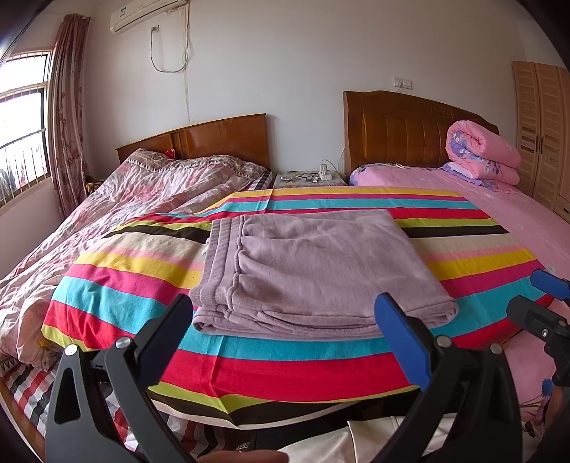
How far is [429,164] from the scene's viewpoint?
1.458 metres

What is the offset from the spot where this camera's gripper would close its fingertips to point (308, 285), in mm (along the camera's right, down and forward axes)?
(29, 25, 119)

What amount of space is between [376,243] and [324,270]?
10.4 centimetres

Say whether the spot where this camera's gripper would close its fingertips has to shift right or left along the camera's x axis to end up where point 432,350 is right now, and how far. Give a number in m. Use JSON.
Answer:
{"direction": "right", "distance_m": 0.055}

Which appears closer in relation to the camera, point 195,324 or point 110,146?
point 195,324

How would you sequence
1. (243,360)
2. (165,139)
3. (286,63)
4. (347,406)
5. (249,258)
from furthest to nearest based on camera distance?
(165,139)
(286,63)
(249,258)
(243,360)
(347,406)

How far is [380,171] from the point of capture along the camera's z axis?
50.00 inches

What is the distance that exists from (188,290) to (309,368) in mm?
225

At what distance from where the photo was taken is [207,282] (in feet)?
0.856

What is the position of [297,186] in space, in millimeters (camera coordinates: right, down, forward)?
(89, -310, 1408)

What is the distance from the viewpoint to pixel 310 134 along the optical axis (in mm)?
1610

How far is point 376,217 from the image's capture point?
0.383 metres

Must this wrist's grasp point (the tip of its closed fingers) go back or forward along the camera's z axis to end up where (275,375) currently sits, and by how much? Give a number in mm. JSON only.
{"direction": "forward", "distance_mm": 72}

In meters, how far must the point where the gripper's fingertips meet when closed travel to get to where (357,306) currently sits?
0.130

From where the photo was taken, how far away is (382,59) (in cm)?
123.5

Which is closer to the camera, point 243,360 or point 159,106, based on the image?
point 243,360

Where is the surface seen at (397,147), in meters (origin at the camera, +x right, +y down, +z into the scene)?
(0.875, -0.663, 1.444)

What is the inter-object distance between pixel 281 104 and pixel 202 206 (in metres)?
1.050

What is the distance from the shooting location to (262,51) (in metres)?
1.274

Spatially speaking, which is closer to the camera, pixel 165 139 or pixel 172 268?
pixel 172 268

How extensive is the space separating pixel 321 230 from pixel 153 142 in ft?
6.309

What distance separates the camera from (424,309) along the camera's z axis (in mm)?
202

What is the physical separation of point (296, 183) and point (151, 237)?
1.142 meters

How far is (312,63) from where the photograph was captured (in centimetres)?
132.0

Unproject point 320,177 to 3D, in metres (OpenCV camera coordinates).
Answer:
(0.260, -0.401, 1.525)

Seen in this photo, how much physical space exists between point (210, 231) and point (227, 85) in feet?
5.007

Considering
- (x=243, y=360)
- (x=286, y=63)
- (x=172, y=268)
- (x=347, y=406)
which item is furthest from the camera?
(x=286, y=63)
